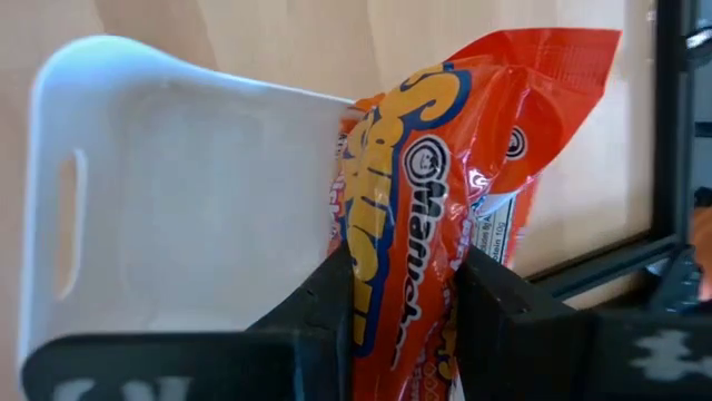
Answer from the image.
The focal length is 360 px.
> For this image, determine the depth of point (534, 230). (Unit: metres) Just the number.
0.284
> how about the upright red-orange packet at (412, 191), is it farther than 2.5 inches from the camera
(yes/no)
yes
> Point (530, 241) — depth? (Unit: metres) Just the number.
0.284
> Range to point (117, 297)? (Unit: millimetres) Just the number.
198
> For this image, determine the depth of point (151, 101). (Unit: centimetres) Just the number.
18.7
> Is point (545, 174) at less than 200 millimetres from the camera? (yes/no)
no
